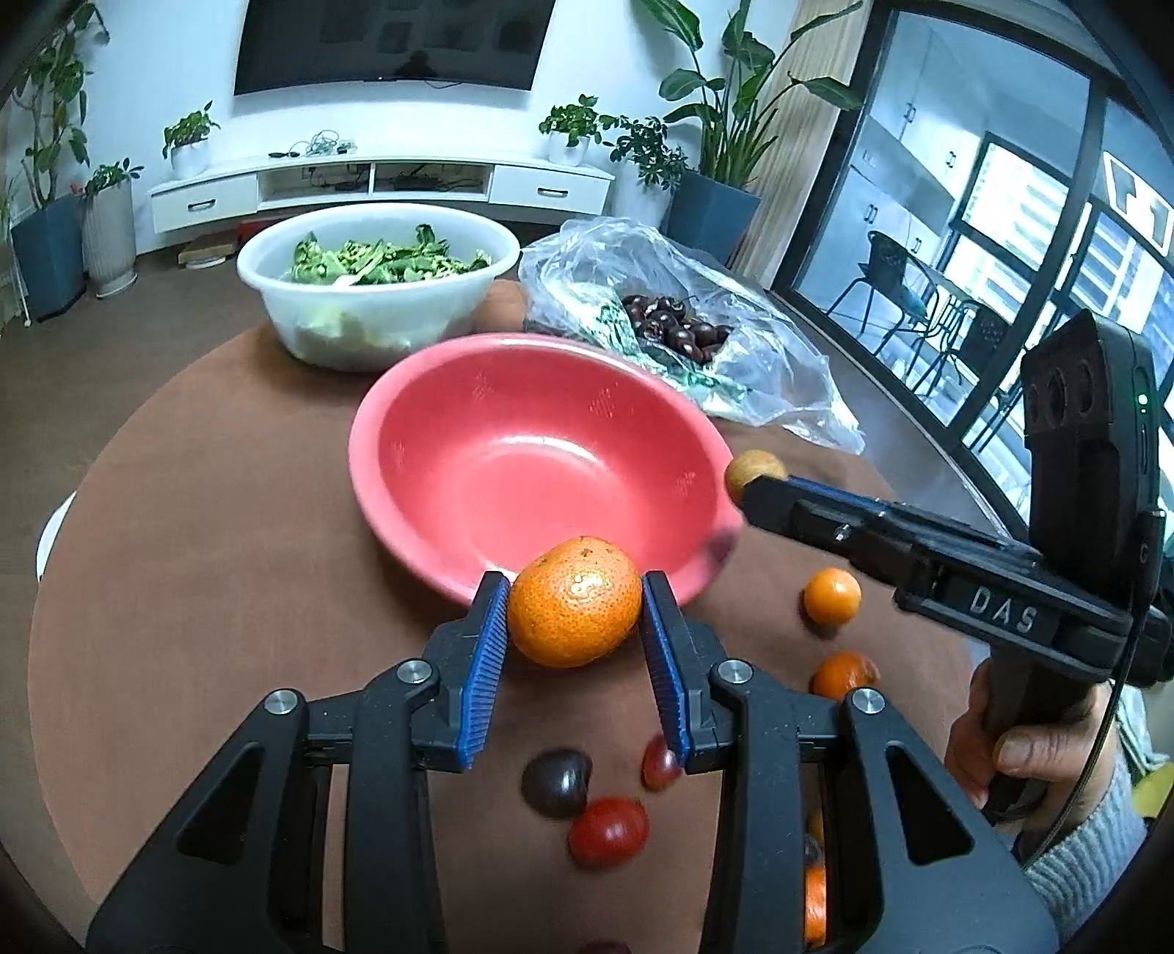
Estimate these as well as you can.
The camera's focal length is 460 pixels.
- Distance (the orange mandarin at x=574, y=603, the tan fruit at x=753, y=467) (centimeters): 9.0
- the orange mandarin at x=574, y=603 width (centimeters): 3.9
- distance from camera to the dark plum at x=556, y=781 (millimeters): 140
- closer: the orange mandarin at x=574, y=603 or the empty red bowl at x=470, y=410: orange mandarin
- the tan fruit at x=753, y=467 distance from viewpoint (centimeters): 15.8
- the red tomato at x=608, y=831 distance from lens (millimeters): 123
